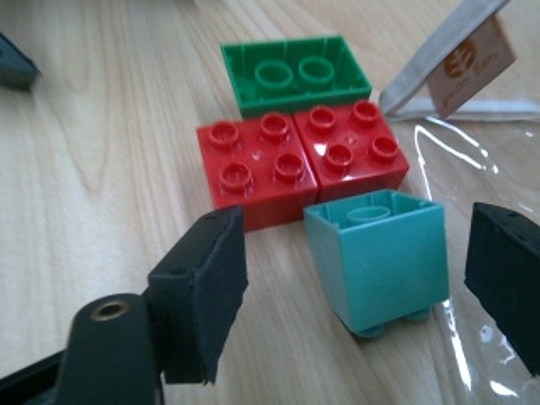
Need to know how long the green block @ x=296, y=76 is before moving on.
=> around 0.05 m
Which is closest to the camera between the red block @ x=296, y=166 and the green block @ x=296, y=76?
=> The nearer one is the red block.
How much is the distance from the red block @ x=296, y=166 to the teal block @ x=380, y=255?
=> The distance is about 0.04 m.
